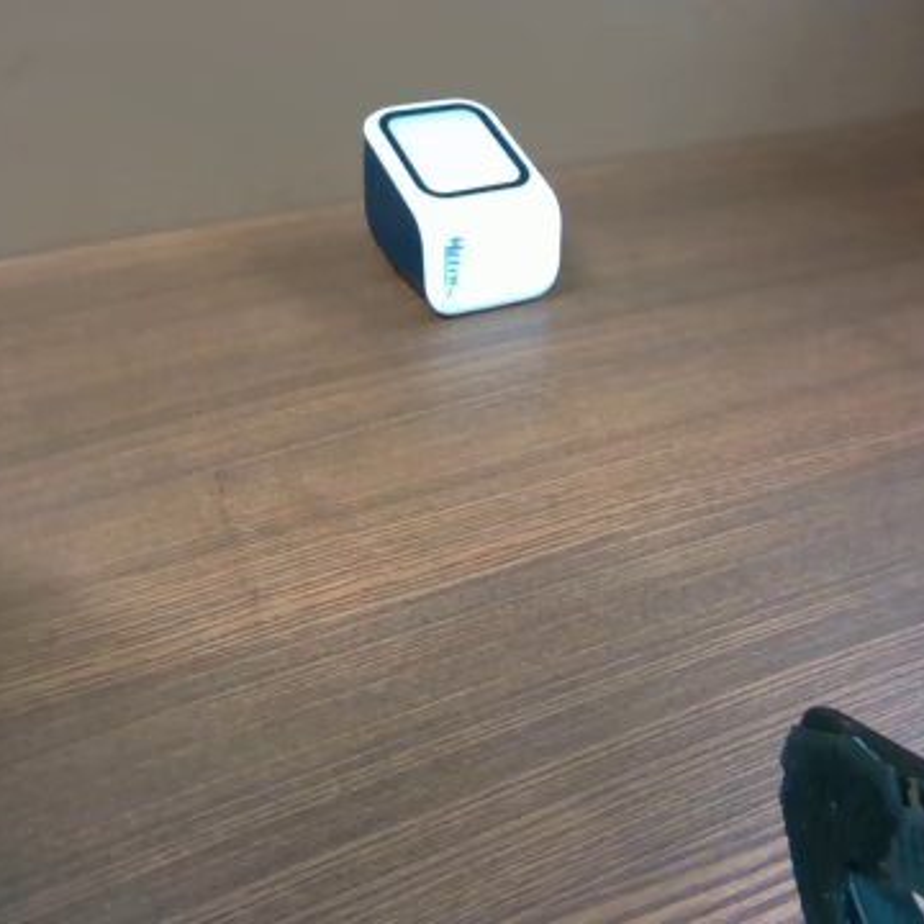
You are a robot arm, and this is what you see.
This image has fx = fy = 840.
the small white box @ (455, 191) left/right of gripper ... Right
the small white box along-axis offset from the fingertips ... 416 millimetres
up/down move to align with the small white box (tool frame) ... 4 millimetres up
